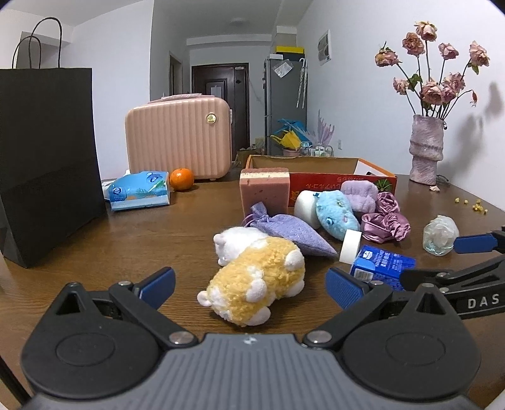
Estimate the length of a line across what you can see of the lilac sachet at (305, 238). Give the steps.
Actual size ≈ 12.7 cm
Endpoints: (251, 212), (336, 253)
Size in pixels = √((336 - 251)² + (253 - 212)²) = 94 px
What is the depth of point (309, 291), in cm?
23.7
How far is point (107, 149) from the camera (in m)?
2.559
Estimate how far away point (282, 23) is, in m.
2.851
